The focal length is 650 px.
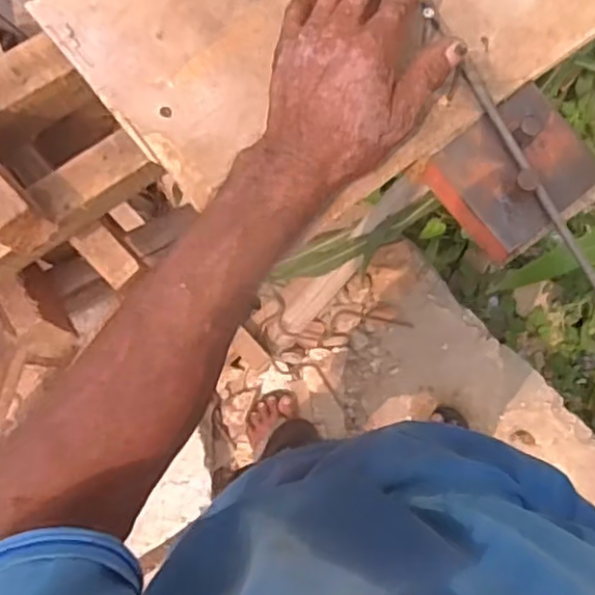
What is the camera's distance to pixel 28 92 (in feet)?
1.797

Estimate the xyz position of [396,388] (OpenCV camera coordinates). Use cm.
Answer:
(22.9, 19.5, 140.7)

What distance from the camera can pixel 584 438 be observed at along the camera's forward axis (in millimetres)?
1337

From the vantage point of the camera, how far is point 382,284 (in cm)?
139.5

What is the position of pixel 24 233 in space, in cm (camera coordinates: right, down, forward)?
(-18.3, -4.5, 49.6)

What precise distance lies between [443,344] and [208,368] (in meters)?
1.107

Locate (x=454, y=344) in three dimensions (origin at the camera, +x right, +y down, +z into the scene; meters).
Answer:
(0.361, 0.103, 1.417)

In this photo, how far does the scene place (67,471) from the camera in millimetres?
333

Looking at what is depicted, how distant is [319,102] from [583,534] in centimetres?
31.8

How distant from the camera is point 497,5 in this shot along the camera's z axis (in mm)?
457

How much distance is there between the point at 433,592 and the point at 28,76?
0.480m

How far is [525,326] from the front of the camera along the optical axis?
1795 millimetres

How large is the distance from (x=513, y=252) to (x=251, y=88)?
21.4 centimetres

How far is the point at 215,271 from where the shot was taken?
37.4cm

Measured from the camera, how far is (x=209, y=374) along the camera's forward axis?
1.251 feet

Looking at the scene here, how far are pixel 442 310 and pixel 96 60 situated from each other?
1.081 m

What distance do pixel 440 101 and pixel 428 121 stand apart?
0.016 metres

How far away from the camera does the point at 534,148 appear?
0.440 m
